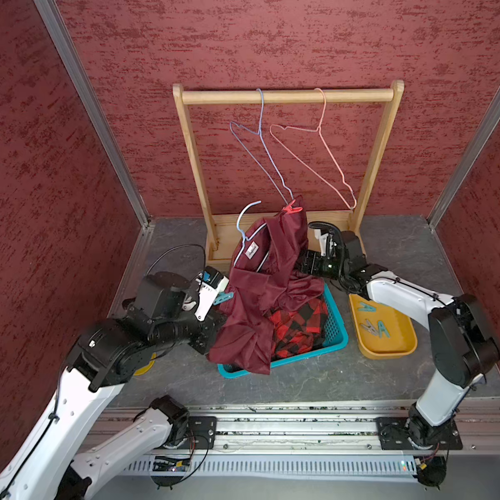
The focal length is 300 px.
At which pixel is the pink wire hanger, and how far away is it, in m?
(353, 208), 0.785 m
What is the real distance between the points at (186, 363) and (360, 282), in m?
0.548
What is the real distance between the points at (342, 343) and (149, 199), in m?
0.903
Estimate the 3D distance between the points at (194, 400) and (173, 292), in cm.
49.5
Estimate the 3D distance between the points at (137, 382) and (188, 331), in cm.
46.2
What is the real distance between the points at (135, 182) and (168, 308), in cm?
83.4
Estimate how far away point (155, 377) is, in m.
0.850
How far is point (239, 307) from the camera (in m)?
0.644
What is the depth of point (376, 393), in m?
0.822
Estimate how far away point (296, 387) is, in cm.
82.8
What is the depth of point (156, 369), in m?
0.856
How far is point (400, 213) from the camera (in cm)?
124.0
